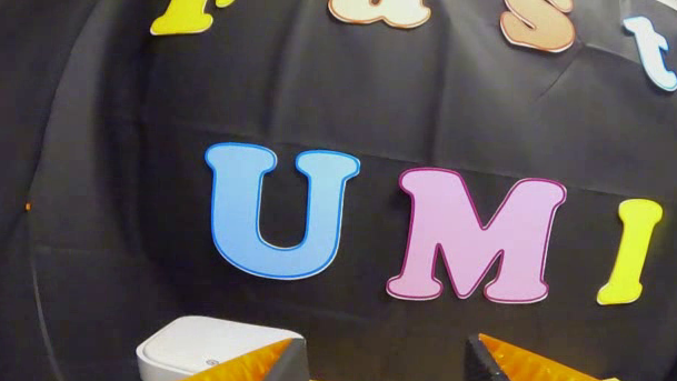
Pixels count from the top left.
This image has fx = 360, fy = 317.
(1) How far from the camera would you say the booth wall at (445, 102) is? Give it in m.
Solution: The depth is 0.697 meters.
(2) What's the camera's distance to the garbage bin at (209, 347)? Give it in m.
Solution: The garbage bin at (209, 347) sits about 0.444 meters away.
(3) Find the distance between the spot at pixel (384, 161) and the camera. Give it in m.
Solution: 0.709 meters.
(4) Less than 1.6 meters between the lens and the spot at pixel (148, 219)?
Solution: yes
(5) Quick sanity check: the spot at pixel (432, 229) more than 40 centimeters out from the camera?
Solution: yes
